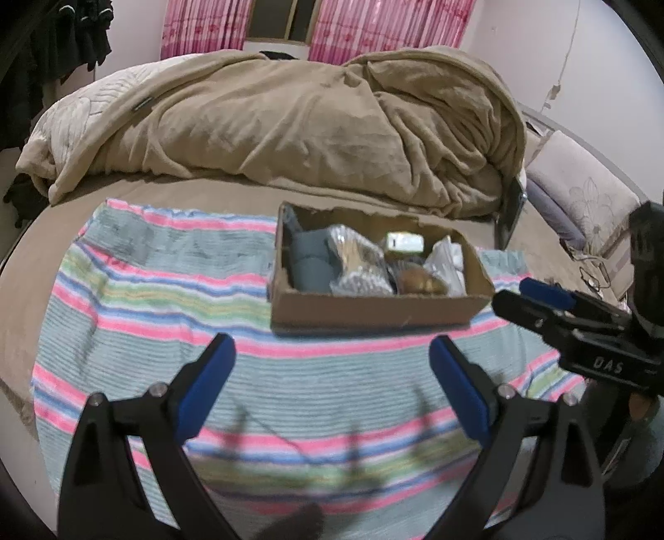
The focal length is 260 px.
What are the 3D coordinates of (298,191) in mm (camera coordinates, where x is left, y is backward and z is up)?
(60, -468, 147)

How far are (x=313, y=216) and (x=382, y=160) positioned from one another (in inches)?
9.64

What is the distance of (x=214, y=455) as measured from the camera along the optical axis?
0.155m

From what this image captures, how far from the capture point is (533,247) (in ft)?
2.061

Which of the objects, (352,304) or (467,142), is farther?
(467,142)

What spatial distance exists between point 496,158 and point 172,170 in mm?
762

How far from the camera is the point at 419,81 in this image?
0.410 meters

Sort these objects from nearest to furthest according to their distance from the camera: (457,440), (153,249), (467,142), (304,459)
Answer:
(304,459), (457,440), (153,249), (467,142)

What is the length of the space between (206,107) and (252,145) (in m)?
0.123

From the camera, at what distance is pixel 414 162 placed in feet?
1.525

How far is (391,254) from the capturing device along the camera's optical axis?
11.20 inches

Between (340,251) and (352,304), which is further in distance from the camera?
(340,251)

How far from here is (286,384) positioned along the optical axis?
21.2 centimetres

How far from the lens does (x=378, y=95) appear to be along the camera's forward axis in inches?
19.23

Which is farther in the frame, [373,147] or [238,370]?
[373,147]

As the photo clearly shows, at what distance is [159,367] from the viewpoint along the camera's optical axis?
190 mm

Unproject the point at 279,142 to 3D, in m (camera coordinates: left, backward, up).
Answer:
(0.090, -0.404, 0.221)

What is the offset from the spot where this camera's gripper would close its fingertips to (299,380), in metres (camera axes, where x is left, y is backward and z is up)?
(0.028, -0.088, -0.068)

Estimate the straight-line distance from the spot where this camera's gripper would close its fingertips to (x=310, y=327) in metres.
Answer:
0.133

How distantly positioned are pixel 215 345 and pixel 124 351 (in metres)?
0.184

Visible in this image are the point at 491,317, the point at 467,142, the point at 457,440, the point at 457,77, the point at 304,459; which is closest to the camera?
the point at 304,459

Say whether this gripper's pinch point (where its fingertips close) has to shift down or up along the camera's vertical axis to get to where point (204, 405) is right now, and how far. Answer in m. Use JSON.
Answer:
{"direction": "down", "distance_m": 0.017}

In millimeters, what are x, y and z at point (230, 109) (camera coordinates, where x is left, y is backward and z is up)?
(181, -370, 289)

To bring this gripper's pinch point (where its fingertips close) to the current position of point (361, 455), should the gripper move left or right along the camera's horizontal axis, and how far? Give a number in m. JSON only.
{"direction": "right", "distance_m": 0.030}

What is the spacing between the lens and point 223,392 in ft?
0.621

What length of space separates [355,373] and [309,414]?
2.38 inches

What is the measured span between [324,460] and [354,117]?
52.2 cm
